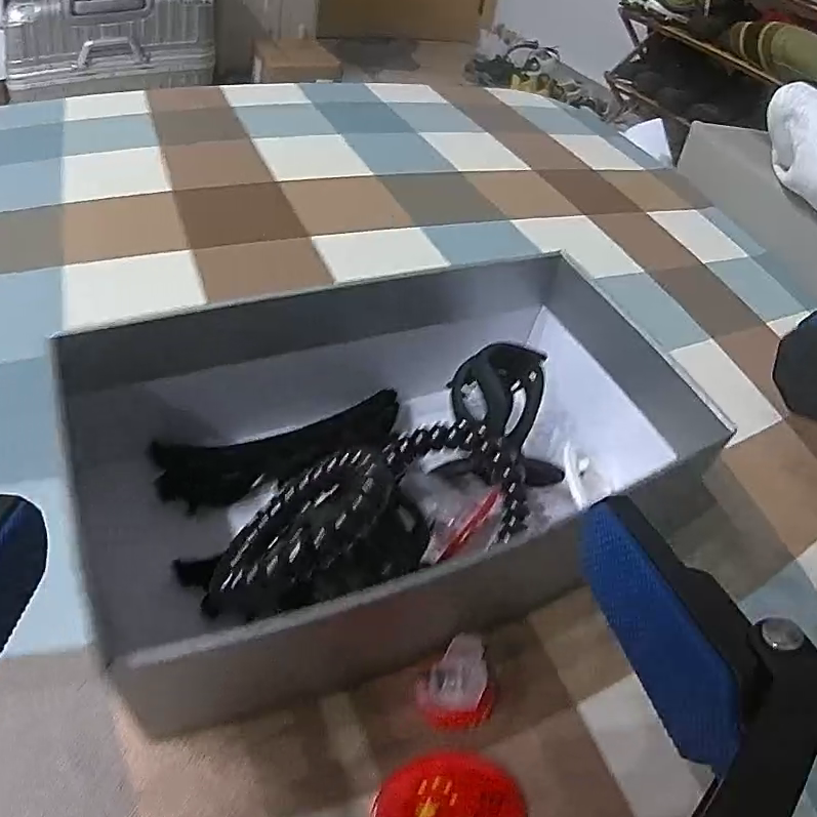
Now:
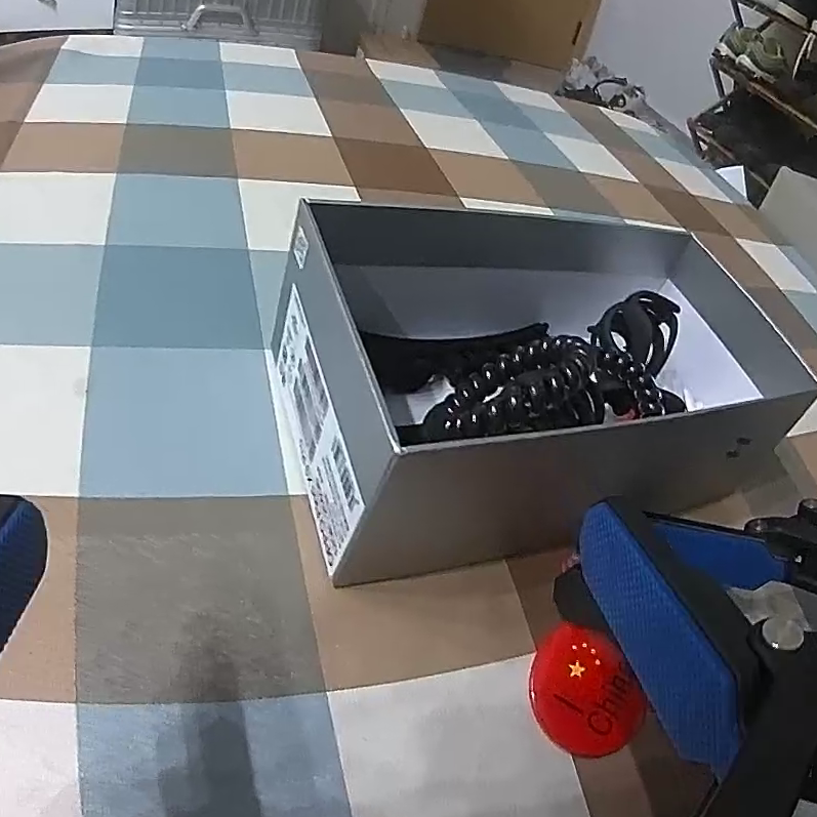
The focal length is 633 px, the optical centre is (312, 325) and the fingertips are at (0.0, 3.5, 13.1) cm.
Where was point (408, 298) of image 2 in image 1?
[219, 399]
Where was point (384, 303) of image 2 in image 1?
[190, 412]
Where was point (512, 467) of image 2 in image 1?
[288, 644]
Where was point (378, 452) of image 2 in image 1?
[119, 658]
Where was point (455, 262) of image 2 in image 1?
[268, 352]
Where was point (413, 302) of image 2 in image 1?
[227, 401]
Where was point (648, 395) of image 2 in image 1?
[507, 475]
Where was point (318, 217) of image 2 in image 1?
[65, 356]
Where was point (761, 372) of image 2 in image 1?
[657, 411]
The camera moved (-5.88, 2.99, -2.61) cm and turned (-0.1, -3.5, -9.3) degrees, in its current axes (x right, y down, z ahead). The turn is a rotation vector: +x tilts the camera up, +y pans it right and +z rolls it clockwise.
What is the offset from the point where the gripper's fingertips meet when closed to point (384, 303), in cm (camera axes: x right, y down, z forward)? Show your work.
Same point in image 1: (190, 412)
Lens distortion: small
Corrected for the turn = (190, 412) rotated by (0.1, 3.5, 9.3) degrees = (217, 392)
Parallax in x = 217 - 384 = -167 px
Pixels from centre = 217 - 312 = -95 px
Depth = (focal length * move right - pixels from centre * move ahead) / parallax = (633 * (-5.88) - (-95) * (-2.61)) / (-167) = (-3722.04 - 247.95) / (-167) = -3969.99 / (-167) = 23.8 cm
Right of the camera = (x - centre x) * depth / focal length = (384 - 312) * 23.8 / 633 = 2.7 cm
Down from the camera = (y - centre y) * depth / focal length = (303 - 325) * 23.8 / 633 = -0.8 cm
From the fingertips = (right, down, depth) - fingertips = (2.7, -0.8, 23.8) - (0.0, 3.5, 13.1) = (2.7, -4.3, 10.7) cm
Between the fingers? no
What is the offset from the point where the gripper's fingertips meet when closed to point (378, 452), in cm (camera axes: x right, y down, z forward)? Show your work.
Same point in image 1: (119, 658)
Lens distortion: too large to triangulate
Depth by eye: about 13.4 cm
Right of the camera = (x - centre x) * depth / focal length = (378 - 312) * 13.4 / 633 = 1.4 cm
Down from the camera = (y - centre y) * depth / focal length = (452 - 325) * 13.4 / 633 = 2.7 cm
From the fingertips = (right, down, depth) - fingertips = (1.4, 2.7, 13.4) - (0.0, 3.5, 13.1) = (1.4, -0.8, 0.3) cm
Between the fingers? maybe
